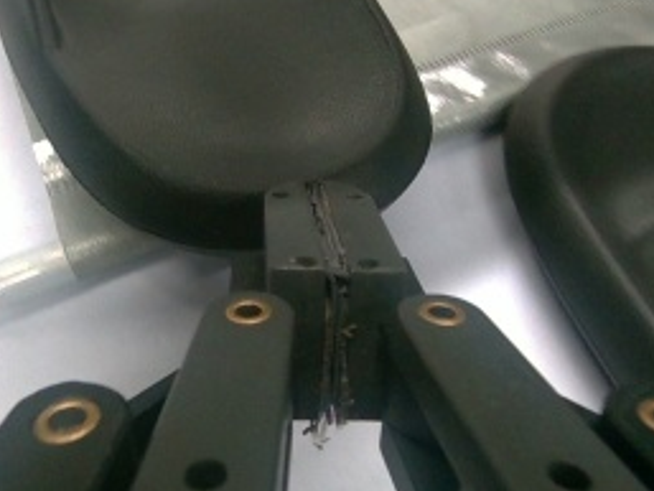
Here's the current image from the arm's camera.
Question: Work out how far the spot at pixel column 118, row 64 is from the camera's viewpoint. Use a full sentence.
Answer: The image puts the spot at pixel column 118, row 64 at a depth of 12.5 cm.

Question: From the camera, how far is the spot at pixel column 146, row 260? Use a full sentence.
Answer: The spot at pixel column 146, row 260 appears at a camera distance of 13.5 cm.

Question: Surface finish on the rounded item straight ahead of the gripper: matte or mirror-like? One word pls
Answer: Matte

Question: Tell me how far into the scene the black moulded rubber slide sandal at column 207, row 72 sits, measured from the camera. Use a full sentence.
Answer: The distance from the camera to the black moulded rubber slide sandal at column 207, row 72 is 12.7 cm.

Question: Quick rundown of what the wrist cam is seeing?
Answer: Dark gripper linkages with brass-coloured rings fill the bottom of the view. Beyond them are two black, rounded, moulded items on a pale surface, one ahead of the gripper and one cut off at the right edge. Some clear plastic sheeting or packaging lies behind and to the left.

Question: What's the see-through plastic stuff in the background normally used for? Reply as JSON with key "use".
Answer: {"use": "wrapping or packaging items"}

Question: need distance the spot at pixel column 118, row 64 to the black moulded rubber slide sandal at column 207, row 72
Use a full sentence.
Answer: Measured in 3D, the distance from the spot at pixel column 118, row 64 to the black moulded rubber slide sandal at column 207, row 72 is 2.1 cm.

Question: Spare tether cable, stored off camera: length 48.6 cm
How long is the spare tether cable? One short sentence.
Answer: The spare tether cable is 48.6 cm long.

